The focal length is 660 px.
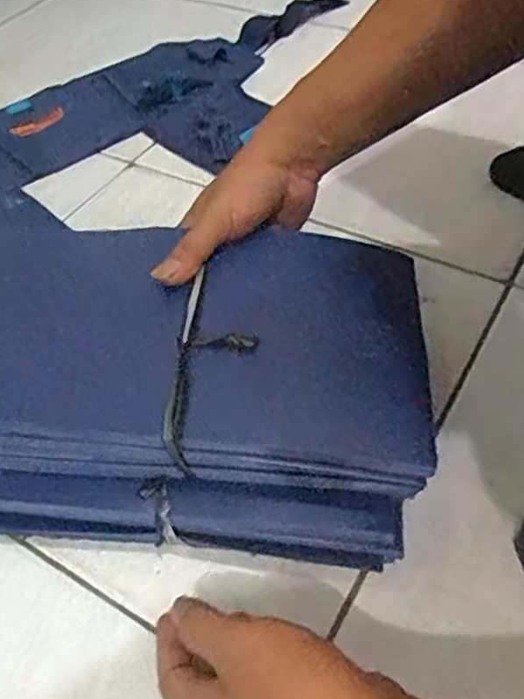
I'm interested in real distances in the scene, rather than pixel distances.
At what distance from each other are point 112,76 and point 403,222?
1.388 ft

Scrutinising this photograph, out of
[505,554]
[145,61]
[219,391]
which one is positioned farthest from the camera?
[145,61]

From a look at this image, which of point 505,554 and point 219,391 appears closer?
point 219,391

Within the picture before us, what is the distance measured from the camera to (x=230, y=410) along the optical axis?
1.261 ft

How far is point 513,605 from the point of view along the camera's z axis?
412mm

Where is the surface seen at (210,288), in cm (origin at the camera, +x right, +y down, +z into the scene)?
(-3.5, -3.9, 43.4)

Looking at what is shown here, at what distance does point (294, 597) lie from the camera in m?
0.41

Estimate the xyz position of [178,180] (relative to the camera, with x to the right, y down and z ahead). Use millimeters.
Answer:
(-88, -173, 684)

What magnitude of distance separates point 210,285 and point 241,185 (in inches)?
2.68

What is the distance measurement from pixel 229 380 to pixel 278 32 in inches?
26.89

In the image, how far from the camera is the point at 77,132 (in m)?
0.75

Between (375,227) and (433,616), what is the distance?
370 millimetres

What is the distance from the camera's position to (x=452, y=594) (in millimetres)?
416

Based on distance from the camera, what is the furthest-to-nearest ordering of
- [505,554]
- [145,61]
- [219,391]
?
[145,61] → [505,554] → [219,391]

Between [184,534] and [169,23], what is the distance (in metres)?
0.96

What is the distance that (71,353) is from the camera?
419mm

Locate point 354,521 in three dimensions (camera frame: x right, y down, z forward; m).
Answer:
(0.052, 0.100, 0.392)

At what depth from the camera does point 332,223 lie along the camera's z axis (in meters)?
0.65

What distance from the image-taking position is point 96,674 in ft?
1.20

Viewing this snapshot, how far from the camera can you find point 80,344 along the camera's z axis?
42.3 centimetres

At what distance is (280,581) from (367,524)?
0.223 ft

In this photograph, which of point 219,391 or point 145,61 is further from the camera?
point 145,61
